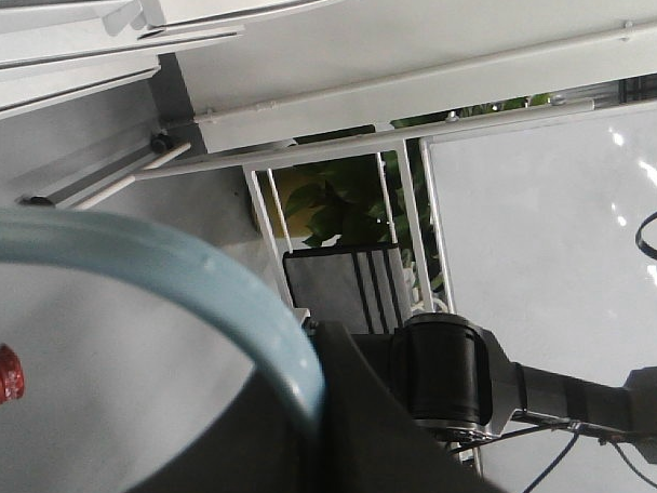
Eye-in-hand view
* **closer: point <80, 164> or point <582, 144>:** point <582, 144>
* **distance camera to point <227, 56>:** 1.43 m
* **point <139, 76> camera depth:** 1.25 m
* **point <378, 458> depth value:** 0.07 m
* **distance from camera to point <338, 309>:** 1.34 m
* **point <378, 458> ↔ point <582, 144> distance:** 1.09 m
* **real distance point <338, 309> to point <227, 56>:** 0.75 m
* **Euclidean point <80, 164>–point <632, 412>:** 1.17 m
